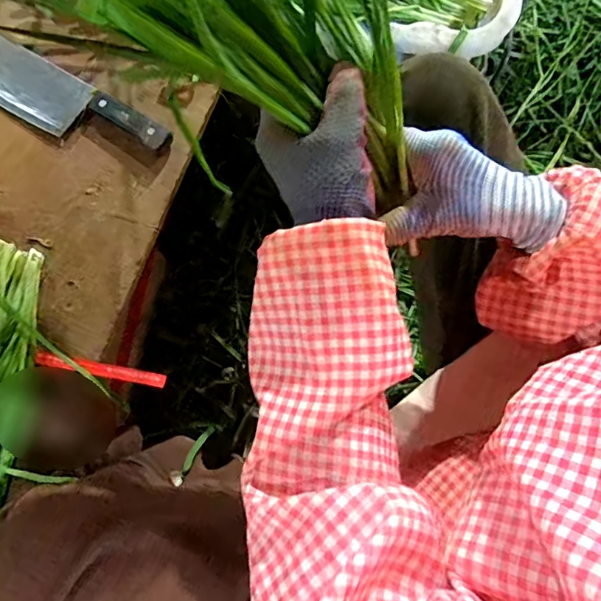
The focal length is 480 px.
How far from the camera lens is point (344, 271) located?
29.0cm

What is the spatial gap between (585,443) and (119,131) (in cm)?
47.8

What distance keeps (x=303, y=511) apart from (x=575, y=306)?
0.243 meters

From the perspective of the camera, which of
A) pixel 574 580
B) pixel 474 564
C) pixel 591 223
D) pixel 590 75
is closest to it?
pixel 574 580

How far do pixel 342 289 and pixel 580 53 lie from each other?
71.6 cm

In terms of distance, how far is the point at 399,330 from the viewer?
0.301 meters

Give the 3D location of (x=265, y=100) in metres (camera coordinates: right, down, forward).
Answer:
(-0.020, -0.115, 0.264)

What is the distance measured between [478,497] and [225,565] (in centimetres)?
20.7

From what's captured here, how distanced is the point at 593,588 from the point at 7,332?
450 mm

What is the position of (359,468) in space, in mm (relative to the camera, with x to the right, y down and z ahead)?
(34, 96, 290)

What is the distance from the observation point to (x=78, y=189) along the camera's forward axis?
1.572 ft

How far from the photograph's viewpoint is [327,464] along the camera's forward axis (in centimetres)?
29.2

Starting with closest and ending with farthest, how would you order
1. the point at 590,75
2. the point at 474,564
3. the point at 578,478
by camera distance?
the point at 578,478
the point at 474,564
the point at 590,75

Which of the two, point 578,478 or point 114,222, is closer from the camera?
point 578,478

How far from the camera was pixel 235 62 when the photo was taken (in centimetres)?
24.9

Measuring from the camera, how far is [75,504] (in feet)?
1.256

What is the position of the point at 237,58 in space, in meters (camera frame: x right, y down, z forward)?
(-0.034, -0.133, 0.250)

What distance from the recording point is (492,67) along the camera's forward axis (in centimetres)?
76.6

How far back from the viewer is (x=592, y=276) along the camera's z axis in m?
0.340

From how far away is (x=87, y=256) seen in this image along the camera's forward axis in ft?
1.542

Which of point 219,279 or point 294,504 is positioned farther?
point 219,279

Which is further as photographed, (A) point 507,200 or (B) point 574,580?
(A) point 507,200

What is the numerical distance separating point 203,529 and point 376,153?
325mm
